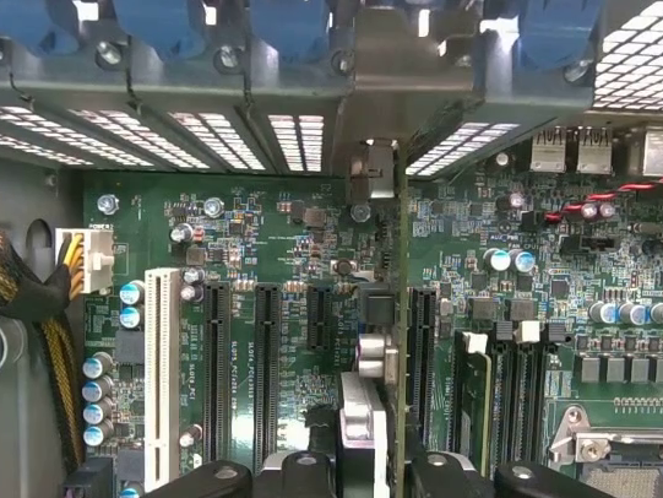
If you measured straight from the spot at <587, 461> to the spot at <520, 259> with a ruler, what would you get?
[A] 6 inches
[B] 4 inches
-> [B] 4 inches
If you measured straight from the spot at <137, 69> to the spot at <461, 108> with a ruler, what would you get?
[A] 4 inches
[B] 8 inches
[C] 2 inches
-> [C] 2 inches
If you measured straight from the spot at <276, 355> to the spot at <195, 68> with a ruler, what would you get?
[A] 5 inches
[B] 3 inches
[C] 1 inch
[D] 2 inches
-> [A] 5 inches
